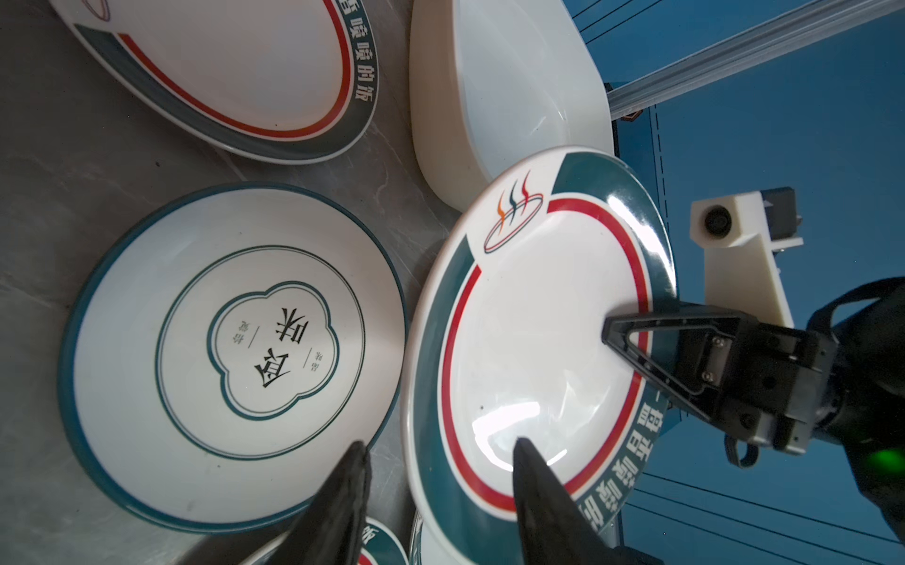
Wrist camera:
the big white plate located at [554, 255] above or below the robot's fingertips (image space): above
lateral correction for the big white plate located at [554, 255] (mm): 68 right
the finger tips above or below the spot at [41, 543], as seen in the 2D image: above
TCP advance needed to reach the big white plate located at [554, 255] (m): 0.11
